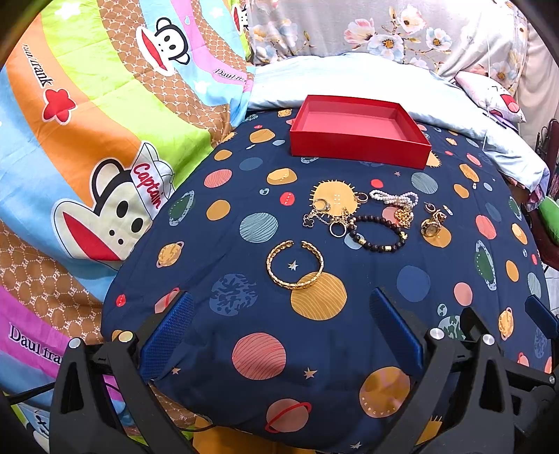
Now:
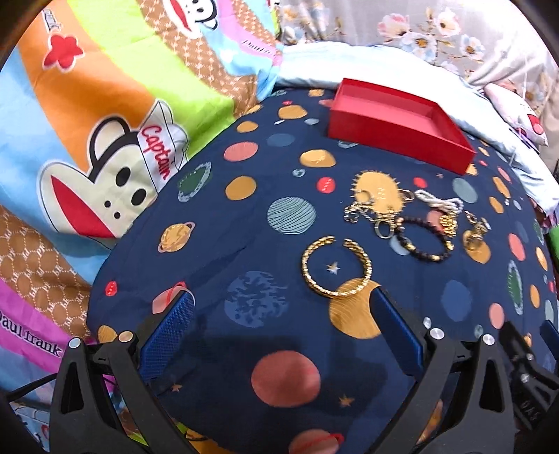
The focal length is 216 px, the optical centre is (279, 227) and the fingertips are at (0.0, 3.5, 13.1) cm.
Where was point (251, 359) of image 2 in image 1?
[231, 341]
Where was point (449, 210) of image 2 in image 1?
[404, 204]
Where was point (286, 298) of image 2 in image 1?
[255, 292]
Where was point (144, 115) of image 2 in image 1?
[134, 156]
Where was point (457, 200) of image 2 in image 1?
[412, 194]
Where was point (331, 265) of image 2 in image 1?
[291, 264]
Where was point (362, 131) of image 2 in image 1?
[321, 145]
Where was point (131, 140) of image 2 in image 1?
[125, 178]
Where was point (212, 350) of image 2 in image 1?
[202, 337]
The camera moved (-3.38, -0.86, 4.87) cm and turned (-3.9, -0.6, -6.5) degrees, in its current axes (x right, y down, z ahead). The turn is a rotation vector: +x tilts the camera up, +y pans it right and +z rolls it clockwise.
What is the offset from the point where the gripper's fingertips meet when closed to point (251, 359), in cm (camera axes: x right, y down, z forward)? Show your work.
Match in image 1: (231, 341)
Lens distortion: too large to triangulate
Depth by eye ≈ 13.6 cm
Right of the camera ≈ -2.1 cm
Down from the camera ≈ 9.8 cm
Offset = (right, down, depth) - fingertips = (-2.1, 9.8, 13.6) - (0.0, 3.5, 13.1) = (-2.1, 6.3, 0.5) cm
Between the fingers? no
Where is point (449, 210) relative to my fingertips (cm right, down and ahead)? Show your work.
Match in image 1: (404, 204)
Lens distortion: too large to triangulate
Depth by eye ≈ 20.3 cm
Right of the camera ≈ 20.9 cm
Down from the camera ≈ -2.0 cm
Offset = (right, down, depth) - fingertips = (20.9, -2.0, 20.3) - (0.0, 3.5, 13.1) = (20.9, -5.5, 7.2) cm
Between the fingers? no
